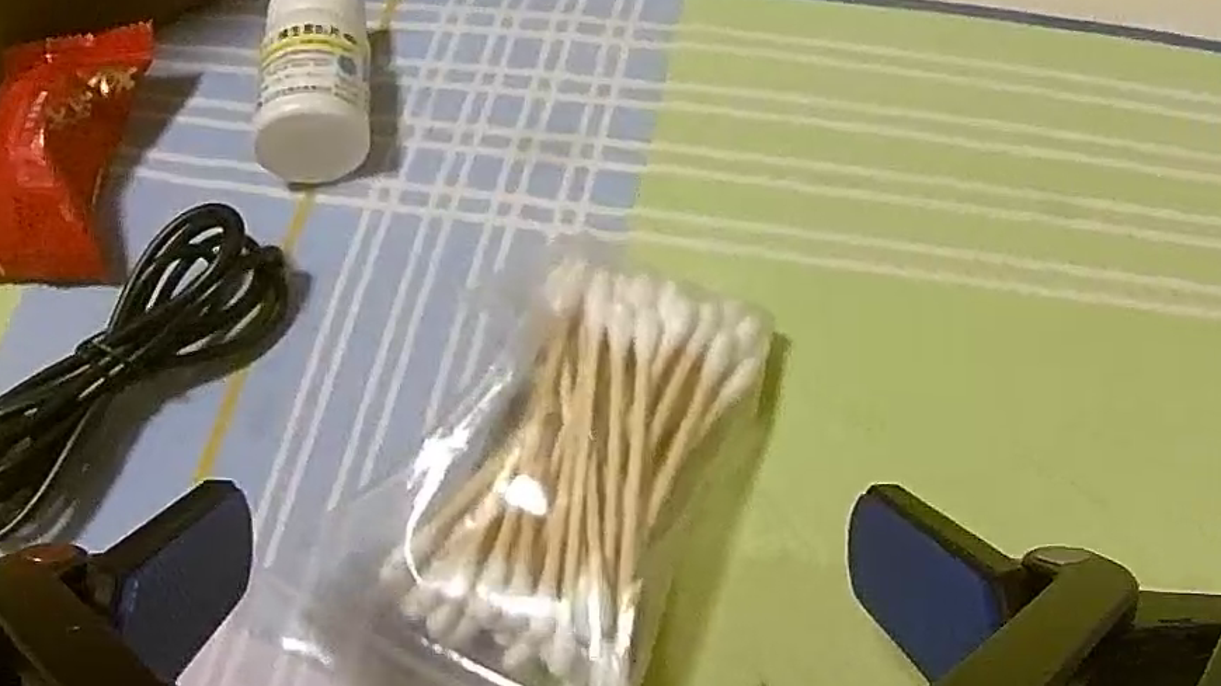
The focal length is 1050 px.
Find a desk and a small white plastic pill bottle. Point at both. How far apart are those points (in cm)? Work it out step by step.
Desk: at (1042, 185), depth ≈ 21.2 cm
Small white plastic pill bottle: at (316, 90), depth ≈ 22.6 cm
Gap across the image ≈ 16.0 cm
Depth gap = 22.6 − 21.2 = 1.4 cm
Distance = √(gap across the image² + depth gap²) = √(16.0² + 1.4²) = 16.1 cm
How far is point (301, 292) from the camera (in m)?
0.23
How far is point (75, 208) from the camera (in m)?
0.23
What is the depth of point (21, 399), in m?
0.21
